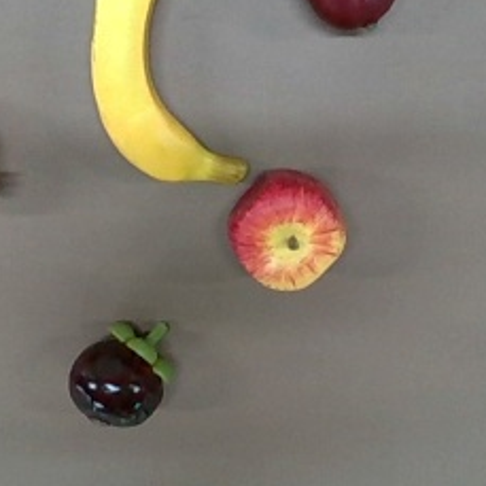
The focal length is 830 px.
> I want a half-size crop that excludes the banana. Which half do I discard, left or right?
Left.
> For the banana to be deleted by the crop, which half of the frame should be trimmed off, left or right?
Left.
